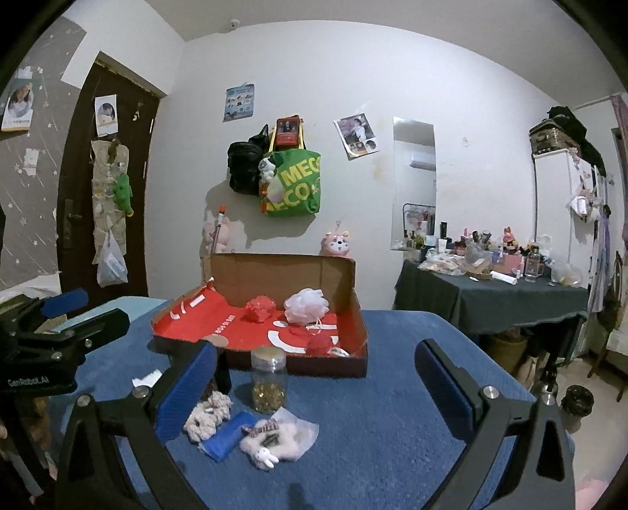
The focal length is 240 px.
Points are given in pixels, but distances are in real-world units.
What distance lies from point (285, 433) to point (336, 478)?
70 mm

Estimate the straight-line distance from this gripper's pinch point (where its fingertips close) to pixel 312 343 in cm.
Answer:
26.1

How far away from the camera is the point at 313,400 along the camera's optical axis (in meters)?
0.279

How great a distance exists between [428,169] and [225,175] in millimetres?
1287

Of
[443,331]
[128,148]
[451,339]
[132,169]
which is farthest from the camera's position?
[132,169]

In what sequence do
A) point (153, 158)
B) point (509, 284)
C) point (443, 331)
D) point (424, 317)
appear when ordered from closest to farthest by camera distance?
1. point (443, 331)
2. point (424, 317)
3. point (509, 284)
4. point (153, 158)

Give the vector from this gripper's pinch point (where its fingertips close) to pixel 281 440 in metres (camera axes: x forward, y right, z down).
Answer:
(0.062, -0.033, 0.127)

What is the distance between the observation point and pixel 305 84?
1.221 meters

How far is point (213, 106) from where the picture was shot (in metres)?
1.263

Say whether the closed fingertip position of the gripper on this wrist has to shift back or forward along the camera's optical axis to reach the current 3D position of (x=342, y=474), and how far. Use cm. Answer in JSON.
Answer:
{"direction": "forward", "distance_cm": 3.5}

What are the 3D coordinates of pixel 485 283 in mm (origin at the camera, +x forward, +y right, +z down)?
(843, 731, 47)

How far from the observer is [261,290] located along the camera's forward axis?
0.574 metres

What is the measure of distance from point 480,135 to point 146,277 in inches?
106.24

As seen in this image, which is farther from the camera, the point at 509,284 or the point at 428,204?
the point at 428,204

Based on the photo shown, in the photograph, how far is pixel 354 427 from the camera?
0.229m

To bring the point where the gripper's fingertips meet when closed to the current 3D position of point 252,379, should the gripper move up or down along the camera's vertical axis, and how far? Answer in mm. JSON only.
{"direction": "down", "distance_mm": 87}

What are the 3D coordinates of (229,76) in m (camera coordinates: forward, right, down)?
(1.210, -0.604, -1.394)

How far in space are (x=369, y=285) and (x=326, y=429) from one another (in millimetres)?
1286

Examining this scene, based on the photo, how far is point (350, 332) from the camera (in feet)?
1.428

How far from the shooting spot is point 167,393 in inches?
2.42

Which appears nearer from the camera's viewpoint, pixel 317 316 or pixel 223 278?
pixel 317 316

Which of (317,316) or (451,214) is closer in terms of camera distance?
(317,316)

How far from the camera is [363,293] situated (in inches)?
58.22

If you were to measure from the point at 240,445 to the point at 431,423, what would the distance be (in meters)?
0.217

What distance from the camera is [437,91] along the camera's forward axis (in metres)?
1.178

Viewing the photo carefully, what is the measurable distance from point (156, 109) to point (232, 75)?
0.663 metres

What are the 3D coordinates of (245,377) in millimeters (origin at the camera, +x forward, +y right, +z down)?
(314, -100, 152)
